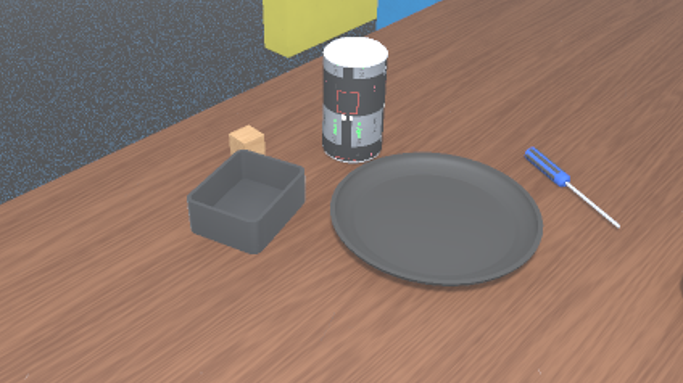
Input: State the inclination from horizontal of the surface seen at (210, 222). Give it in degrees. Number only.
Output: 90
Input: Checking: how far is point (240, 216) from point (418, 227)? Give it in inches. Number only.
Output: 6.7
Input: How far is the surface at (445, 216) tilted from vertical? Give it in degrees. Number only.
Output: 90
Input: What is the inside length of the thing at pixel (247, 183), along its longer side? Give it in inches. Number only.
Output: 3.6
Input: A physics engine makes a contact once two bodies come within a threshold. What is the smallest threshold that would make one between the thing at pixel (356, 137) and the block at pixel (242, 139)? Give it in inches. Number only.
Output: 2.5
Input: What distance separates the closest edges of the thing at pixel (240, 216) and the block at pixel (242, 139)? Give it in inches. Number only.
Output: 1.0
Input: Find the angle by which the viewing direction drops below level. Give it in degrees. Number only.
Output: 37
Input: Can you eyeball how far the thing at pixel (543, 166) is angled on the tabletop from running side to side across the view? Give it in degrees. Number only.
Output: 66
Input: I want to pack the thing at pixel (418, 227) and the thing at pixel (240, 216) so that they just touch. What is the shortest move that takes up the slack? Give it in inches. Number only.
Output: 1.1
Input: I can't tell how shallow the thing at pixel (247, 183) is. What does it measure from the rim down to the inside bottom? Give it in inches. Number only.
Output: 1.3
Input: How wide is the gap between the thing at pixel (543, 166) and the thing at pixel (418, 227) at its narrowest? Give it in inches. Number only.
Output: 1.8
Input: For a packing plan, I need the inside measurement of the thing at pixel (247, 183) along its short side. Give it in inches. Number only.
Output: 2.8
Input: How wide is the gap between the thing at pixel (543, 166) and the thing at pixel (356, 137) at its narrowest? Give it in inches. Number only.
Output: 6.0
